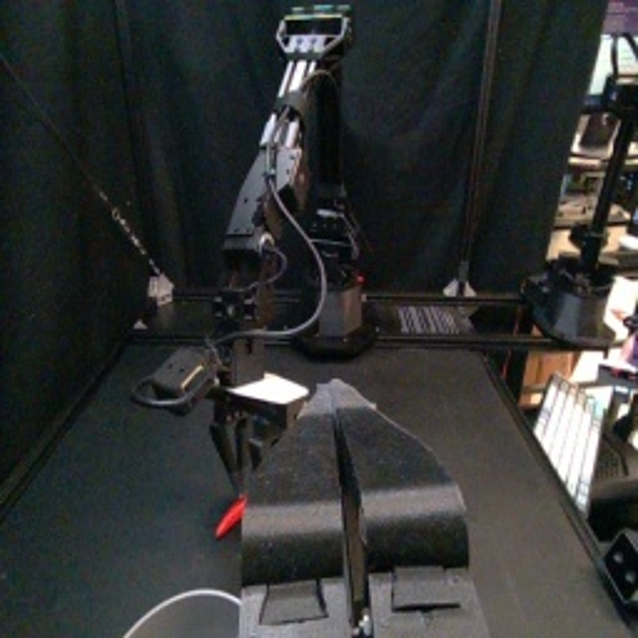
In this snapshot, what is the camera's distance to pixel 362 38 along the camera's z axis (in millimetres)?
887

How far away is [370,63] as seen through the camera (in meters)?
0.901

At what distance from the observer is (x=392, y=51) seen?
89.3 cm

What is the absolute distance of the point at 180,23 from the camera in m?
0.879

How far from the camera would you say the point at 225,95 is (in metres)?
0.924

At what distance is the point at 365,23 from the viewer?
34.58 inches
